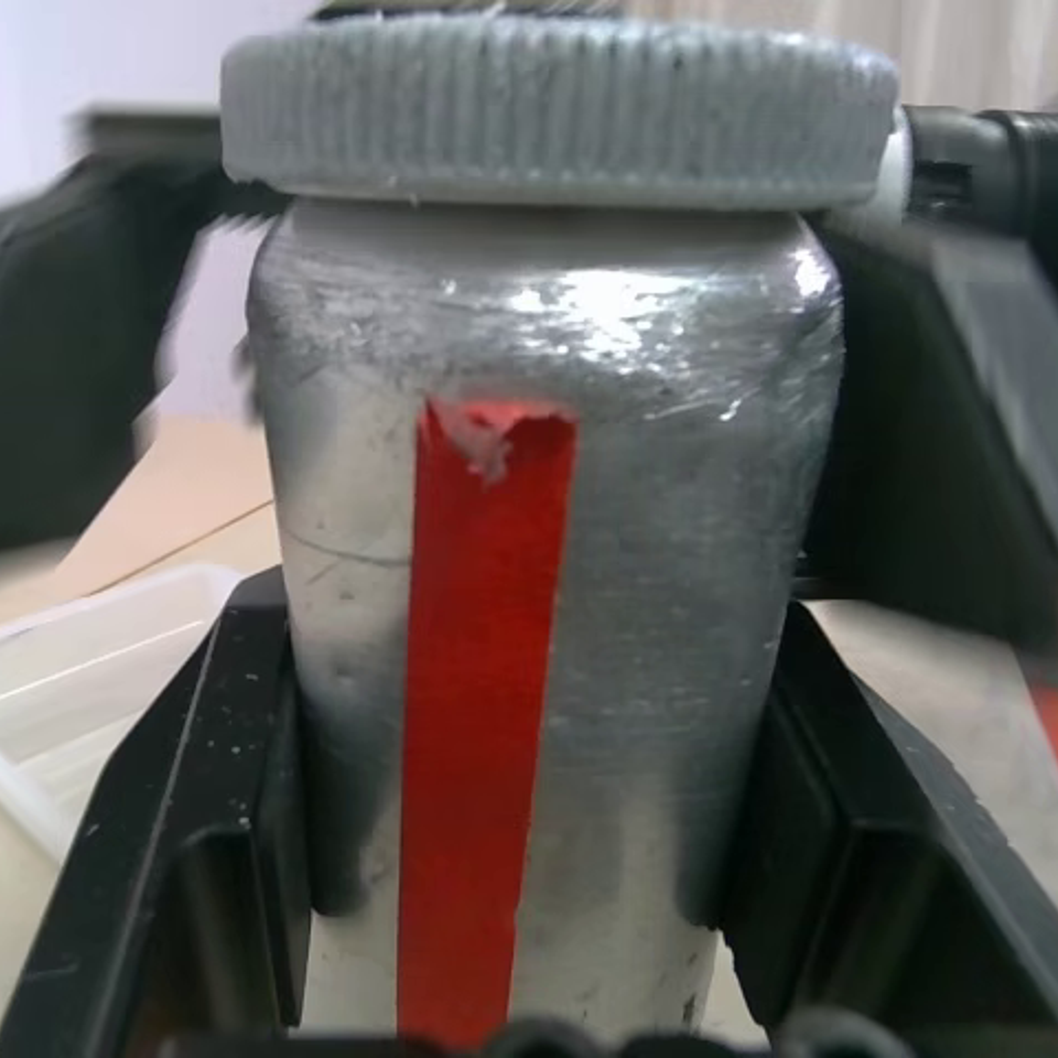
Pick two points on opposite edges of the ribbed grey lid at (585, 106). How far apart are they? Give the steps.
Real size ≈ 4.6 cm
Endpoints: (220, 98), (892, 114)
Apparent size = sqrt((892 - 220)^2 + (114 - 98)^2) = 672 px
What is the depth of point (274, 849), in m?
0.061
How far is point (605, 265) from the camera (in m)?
0.055
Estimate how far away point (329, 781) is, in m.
0.071
